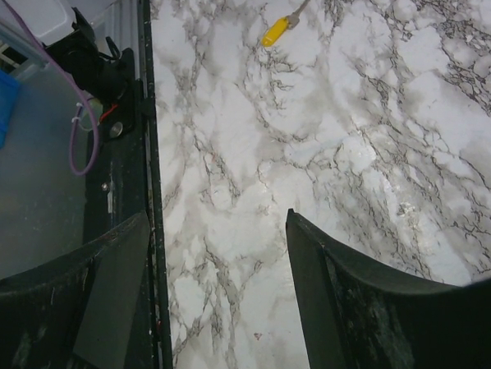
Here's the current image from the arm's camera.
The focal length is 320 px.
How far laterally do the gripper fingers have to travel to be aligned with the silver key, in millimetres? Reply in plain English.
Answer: 96 millimeters to the right to line up with the silver key.
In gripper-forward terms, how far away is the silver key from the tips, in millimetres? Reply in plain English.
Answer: The silver key: 377 millimeters.
